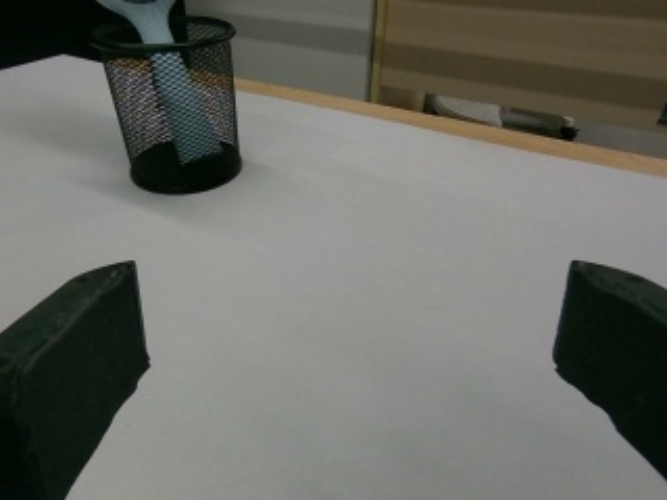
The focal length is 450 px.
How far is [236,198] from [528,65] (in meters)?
1.249

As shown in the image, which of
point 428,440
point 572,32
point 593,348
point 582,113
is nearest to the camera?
point 593,348

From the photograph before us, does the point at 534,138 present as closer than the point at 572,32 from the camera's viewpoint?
Yes

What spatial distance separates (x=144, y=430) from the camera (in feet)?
0.551

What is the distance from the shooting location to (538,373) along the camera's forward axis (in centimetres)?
19.8

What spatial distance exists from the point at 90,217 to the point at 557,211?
1.002 feet

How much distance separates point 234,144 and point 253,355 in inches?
6.96

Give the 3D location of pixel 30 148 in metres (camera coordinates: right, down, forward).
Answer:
(-0.252, -0.084, 0.361)

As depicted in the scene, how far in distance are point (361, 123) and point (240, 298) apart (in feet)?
0.829

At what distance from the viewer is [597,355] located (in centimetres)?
8.6

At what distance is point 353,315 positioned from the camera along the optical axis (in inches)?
8.74

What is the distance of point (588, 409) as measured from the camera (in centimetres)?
18.5

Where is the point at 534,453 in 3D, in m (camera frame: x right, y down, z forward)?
(0.073, 0.075, 0.169)

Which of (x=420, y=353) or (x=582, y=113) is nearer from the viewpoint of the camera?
(x=420, y=353)

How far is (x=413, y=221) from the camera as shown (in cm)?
29.1

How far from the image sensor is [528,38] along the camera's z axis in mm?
1247

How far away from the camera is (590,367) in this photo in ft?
0.287
